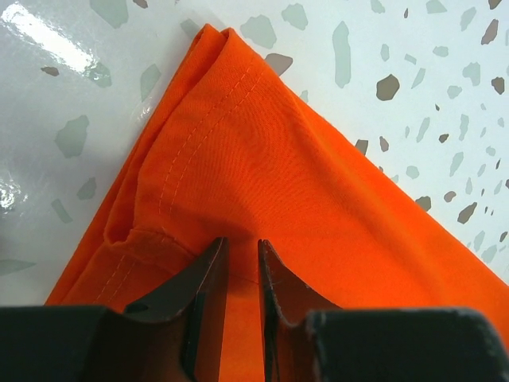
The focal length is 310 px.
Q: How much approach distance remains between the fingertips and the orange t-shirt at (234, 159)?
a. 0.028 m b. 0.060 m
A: a
